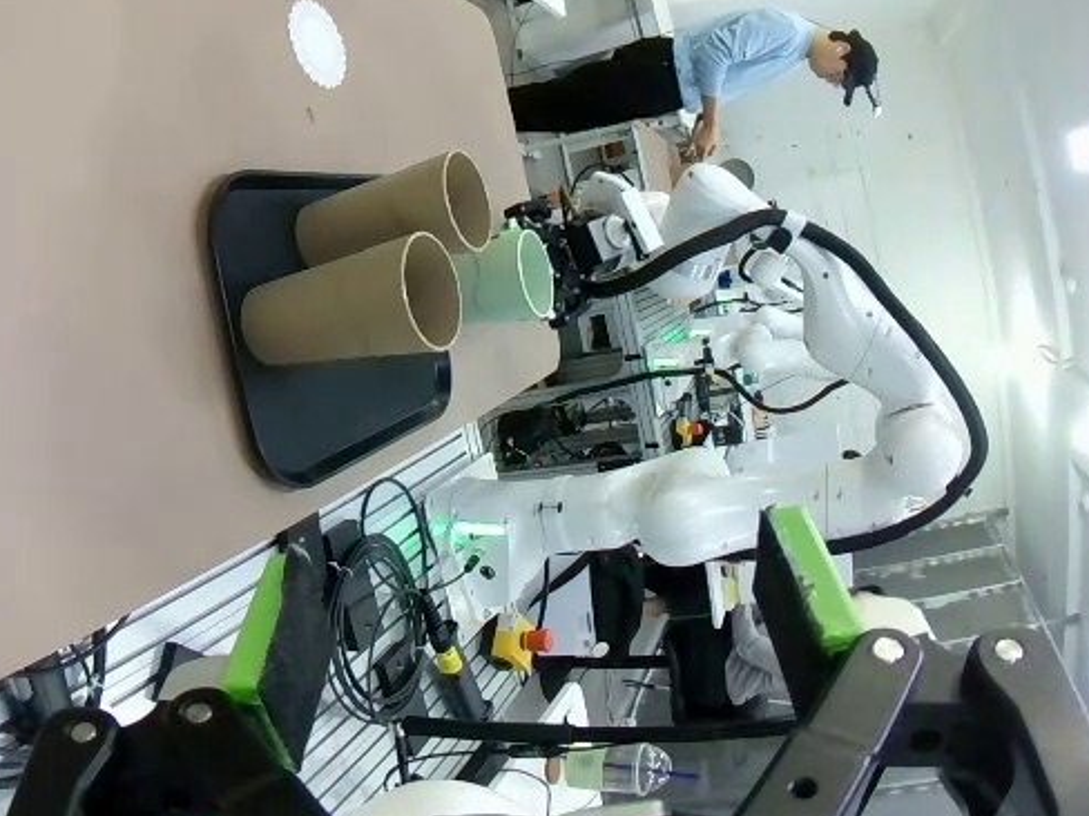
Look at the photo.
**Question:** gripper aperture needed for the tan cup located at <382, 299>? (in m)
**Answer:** 0.073 metres

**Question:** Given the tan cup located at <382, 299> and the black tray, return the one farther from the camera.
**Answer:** the black tray

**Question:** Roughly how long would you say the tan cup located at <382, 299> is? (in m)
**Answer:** 0.171 metres

